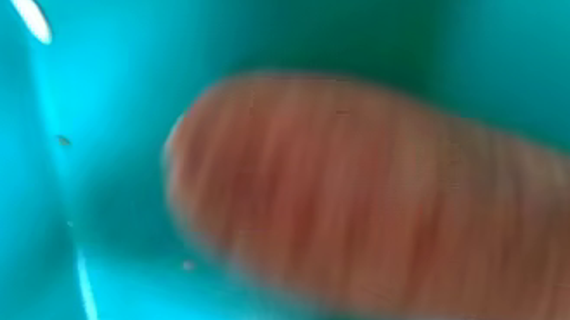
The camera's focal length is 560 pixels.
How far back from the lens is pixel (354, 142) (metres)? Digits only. 0.078
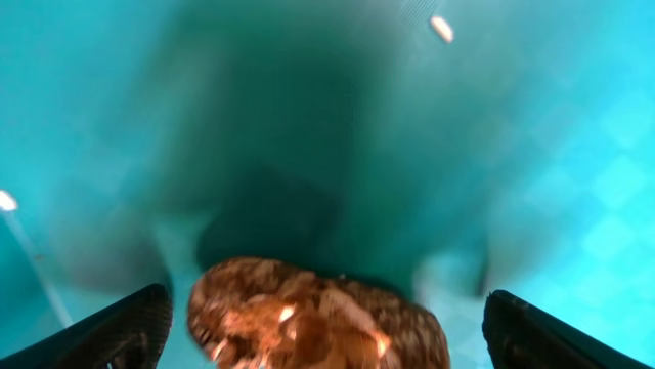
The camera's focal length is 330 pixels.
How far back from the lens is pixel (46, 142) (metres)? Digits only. 0.081
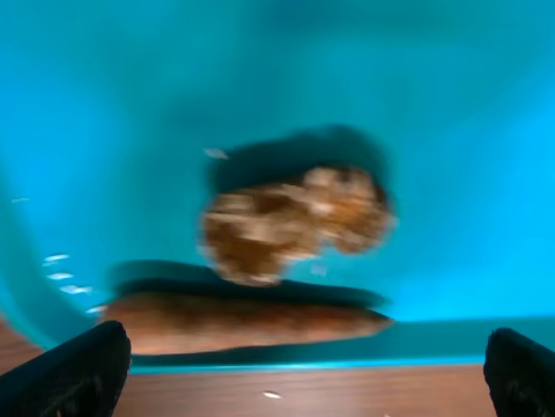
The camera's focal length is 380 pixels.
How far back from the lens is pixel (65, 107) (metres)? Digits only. 0.139
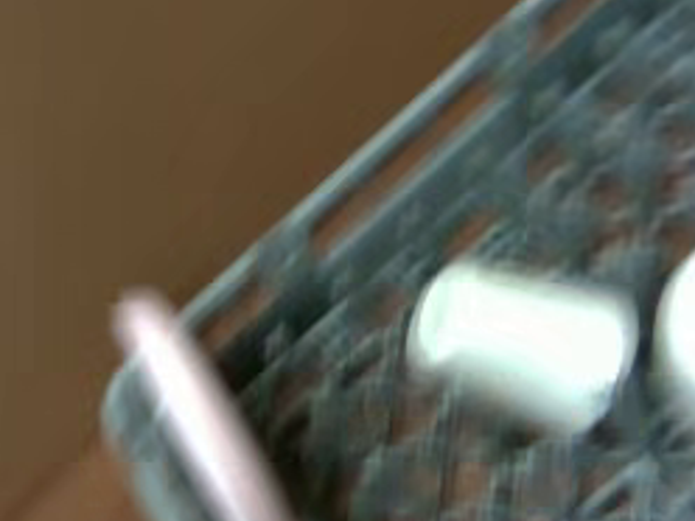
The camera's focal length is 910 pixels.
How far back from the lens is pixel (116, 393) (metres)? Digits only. 0.559
